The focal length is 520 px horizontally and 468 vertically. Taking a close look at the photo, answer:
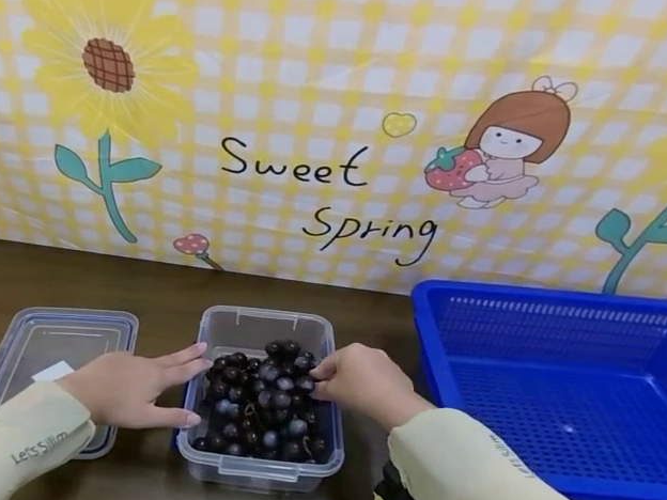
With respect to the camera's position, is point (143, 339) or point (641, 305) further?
point (641, 305)

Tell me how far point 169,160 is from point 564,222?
455 millimetres

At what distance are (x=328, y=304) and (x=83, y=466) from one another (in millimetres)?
385

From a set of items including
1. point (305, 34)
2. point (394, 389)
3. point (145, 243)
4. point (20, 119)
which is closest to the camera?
point (394, 389)

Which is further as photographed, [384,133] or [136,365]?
[384,133]

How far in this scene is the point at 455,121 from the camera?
56.1 cm

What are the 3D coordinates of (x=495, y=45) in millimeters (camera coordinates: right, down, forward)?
(134, -193, 512)

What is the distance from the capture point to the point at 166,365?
45.5 cm

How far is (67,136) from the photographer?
1.855ft

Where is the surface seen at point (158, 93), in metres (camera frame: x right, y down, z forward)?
(-0.174, -0.175, 0.517)

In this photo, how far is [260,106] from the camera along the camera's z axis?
0.53m

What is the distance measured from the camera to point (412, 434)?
367 mm

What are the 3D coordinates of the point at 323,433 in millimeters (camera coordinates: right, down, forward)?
(-8, 181, 457)

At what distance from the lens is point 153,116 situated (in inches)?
21.13

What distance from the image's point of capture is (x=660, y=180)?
0.62 m

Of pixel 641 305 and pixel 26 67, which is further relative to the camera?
pixel 641 305

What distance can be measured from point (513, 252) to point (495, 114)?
8.18 inches

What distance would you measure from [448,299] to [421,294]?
0.161 ft

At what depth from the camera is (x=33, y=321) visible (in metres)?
0.55

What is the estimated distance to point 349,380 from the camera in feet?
1.41

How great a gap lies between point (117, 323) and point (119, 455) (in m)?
0.19

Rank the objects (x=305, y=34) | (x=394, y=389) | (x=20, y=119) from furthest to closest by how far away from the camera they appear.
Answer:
(x=20, y=119) → (x=305, y=34) → (x=394, y=389)

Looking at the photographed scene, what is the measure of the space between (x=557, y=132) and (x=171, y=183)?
39.9cm
